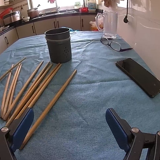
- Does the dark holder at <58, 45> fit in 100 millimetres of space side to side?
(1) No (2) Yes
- (2)
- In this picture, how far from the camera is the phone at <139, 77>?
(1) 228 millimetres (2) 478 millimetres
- (1)
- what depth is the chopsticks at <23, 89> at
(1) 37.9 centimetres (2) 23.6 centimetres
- (2)
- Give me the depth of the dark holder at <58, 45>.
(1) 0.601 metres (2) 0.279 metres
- (2)
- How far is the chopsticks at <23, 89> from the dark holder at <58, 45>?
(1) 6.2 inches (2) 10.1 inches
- (1)
